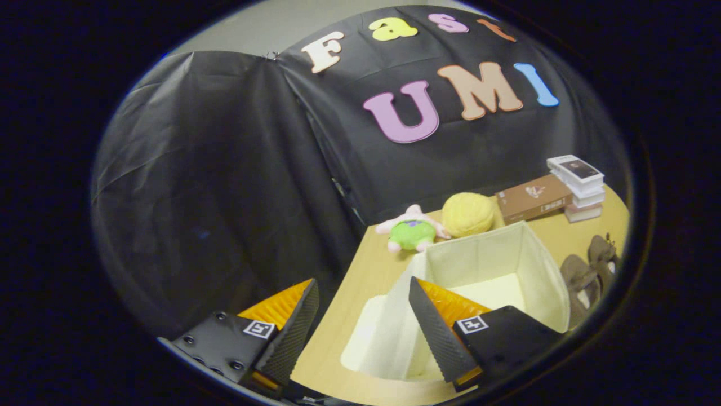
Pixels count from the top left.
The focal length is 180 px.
Seen from the camera, the yellow ball @ (467, 213) lies further off than the open storage box @ (495, 265) by about 17.9 cm.
From where the picture was taken, the spot at (263, 288) is about 54.2 cm away.
From the lens, the plush toy @ (413, 232) is about 49.4 cm away.
From the lens, the wooden table @ (360, 271) is about 53.3 cm away.
The real-world distance between the wooden table @ (360, 271) and the yellow ball @ (467, 213) is approximately 37.0 cm.
